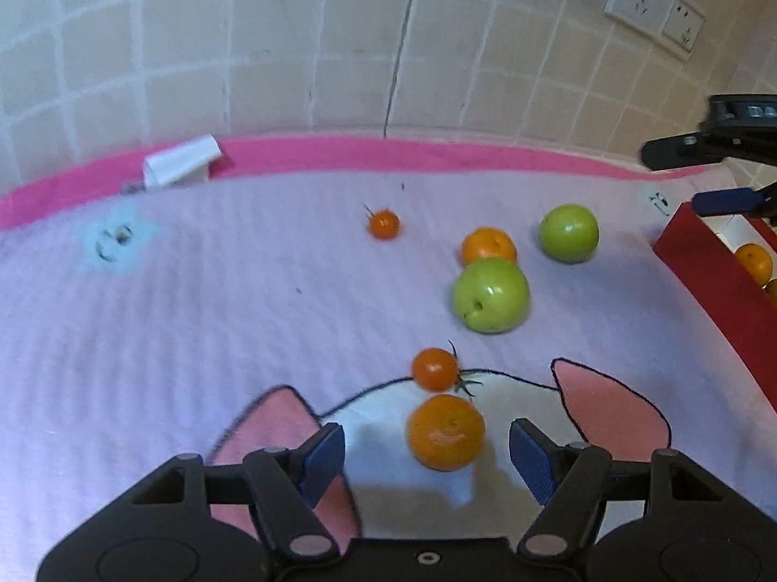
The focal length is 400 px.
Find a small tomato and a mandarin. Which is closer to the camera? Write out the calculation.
Small tomato: at (434, 369), depth ≈ 20.7 cm
Mandarin: at (445, 431), depth ≈ 17.8 cm
Compare the depths: 17.8 < 20.7
Answer: mandarin
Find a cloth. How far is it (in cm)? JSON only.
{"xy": [210, 306], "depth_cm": 22.4}
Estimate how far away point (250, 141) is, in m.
0.290
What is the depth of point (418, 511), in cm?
17.9
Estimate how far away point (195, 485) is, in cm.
7.4
